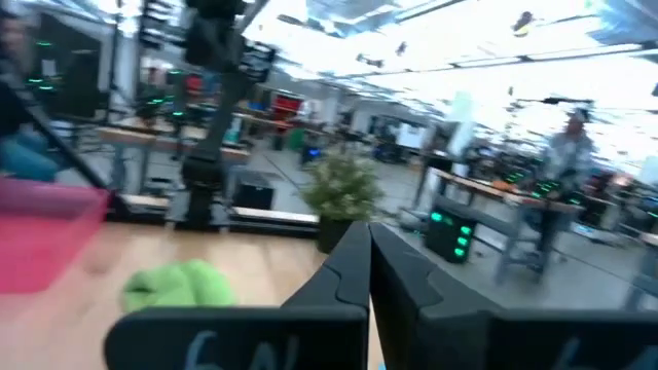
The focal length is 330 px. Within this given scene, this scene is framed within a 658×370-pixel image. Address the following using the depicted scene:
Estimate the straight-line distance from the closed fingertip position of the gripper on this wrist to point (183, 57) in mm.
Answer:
441

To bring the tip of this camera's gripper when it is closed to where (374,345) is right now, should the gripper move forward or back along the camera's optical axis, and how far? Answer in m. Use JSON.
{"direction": "forward", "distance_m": 0.344}

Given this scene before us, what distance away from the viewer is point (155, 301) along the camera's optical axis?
14.78 inches

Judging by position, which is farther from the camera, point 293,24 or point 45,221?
point 293,24

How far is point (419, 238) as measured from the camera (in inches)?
157.69

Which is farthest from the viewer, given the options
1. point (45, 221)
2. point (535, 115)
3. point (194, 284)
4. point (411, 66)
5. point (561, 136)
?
point (411, 66)

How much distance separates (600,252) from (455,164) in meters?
2.747

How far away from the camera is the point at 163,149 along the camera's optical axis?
67.67 inches

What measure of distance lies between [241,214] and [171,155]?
110.4cm

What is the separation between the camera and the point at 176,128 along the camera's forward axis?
189.0 cm

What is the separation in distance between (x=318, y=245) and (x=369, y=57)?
499.1 centimetres

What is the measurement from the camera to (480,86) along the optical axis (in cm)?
459.5

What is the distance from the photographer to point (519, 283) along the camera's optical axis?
330.7cm

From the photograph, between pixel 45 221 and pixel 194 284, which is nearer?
pixel 194 284

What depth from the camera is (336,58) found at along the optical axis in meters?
5.235

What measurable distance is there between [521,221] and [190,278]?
347.9cm

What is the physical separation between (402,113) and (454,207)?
2196 mm

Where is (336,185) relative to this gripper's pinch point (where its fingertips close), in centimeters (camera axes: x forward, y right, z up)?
(55.5, 0.7, 1.7)

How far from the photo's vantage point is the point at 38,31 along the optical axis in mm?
1872

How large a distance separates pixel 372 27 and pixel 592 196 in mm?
3866

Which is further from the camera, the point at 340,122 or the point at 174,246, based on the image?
the point at 340,122

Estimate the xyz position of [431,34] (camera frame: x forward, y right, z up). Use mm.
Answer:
(4816, 1503, 2180)

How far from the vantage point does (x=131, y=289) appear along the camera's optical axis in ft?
1.431

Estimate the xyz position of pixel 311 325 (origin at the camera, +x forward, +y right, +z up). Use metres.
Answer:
(0.035, -0.002, -0.015)

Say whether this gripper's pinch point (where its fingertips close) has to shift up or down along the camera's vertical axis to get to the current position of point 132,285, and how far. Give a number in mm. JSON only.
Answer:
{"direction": "down", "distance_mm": 115}

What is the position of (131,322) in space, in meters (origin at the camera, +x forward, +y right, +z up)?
(0.034, -0.020, -0.014)

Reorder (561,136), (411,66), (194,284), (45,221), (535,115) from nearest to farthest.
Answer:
(194,284) < (45,221) < (561,136) < (535,115) < (411,66)
